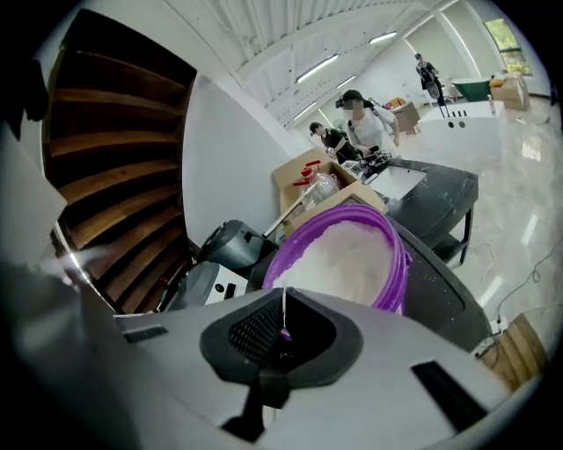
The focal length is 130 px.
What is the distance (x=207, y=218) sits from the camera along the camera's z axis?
1.51m

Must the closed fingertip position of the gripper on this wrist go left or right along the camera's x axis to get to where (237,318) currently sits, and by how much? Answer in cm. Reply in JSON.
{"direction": "left", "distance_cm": 1.7}

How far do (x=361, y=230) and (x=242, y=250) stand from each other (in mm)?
1080

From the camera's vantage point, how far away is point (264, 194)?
1437 millimetres

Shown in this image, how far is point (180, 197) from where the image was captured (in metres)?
1.33

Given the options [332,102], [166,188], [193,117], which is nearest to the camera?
[193,117]

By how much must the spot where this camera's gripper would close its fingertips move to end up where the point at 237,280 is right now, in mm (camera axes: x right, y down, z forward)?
(-283, 304, 651)

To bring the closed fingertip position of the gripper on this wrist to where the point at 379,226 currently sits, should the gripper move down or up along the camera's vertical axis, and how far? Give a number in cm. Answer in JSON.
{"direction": "up", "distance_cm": 5.0}

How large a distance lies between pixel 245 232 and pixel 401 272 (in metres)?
1.28

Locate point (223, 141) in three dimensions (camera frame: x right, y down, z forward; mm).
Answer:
(-617, -820, 1153)

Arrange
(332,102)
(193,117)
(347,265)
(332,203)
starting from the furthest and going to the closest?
(332,102), (193,117), (332,203), (347,265)

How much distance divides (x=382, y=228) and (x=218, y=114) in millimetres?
1611

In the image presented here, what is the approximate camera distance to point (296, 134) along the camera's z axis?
16.160 feet

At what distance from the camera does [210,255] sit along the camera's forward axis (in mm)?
1031

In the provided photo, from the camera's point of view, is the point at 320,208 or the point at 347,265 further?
the point at 320,208

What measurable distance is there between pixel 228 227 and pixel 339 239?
3.708 feet

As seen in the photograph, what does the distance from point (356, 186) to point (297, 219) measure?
37.1 cm

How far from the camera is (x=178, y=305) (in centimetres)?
41.5

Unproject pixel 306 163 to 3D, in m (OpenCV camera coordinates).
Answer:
(0.206, -0.573, 1.198)

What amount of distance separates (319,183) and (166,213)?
5.334 ft

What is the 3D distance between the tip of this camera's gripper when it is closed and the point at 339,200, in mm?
658

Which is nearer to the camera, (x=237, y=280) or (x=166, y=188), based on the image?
(x=237, y=280)

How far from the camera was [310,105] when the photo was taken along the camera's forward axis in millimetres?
4079

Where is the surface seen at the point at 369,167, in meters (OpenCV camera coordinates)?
(0.750, -0.496, 1.022)

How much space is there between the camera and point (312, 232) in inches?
8.38

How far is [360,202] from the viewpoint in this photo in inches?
15.95

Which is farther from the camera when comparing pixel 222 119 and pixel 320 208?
pixel 222 119
